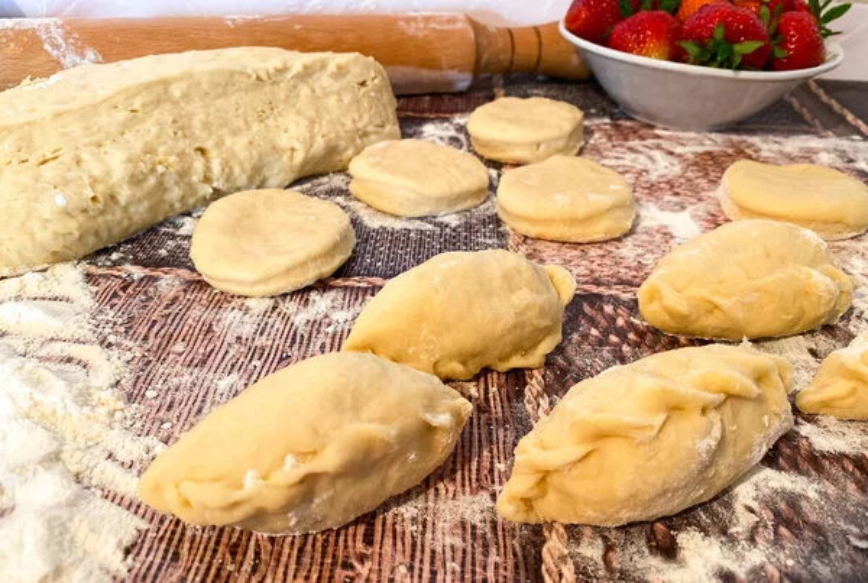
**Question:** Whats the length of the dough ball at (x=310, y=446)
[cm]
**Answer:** 10.4 cm

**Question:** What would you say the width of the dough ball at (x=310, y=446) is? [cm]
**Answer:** 5.0 cm

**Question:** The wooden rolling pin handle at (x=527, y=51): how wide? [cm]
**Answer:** 2.6 cm

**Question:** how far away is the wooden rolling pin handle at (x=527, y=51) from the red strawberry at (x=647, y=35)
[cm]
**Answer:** 9.3 cm

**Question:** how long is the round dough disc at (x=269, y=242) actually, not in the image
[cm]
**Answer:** 6.6 cm

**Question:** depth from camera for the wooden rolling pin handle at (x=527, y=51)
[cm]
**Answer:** 55.0 cm

